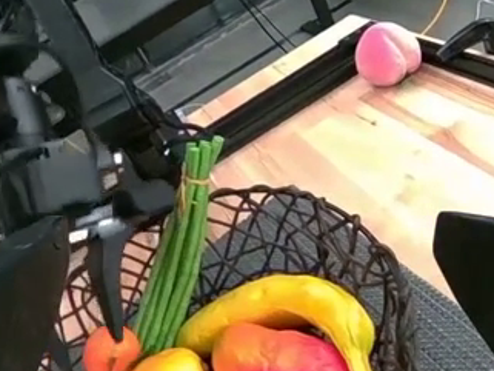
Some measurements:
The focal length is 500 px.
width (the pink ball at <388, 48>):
3.1 inches
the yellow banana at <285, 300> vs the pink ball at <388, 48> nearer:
the yellow banana
